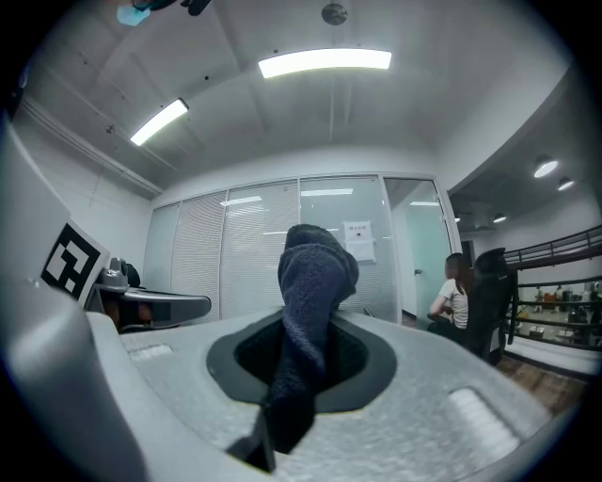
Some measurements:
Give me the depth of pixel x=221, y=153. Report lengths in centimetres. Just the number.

222.2

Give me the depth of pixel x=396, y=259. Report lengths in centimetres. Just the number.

149.0

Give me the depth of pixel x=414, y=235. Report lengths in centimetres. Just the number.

185.5

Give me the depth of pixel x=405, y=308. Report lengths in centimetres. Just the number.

224.8

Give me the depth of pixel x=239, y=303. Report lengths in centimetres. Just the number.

160.4

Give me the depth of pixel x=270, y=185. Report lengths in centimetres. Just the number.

191.4

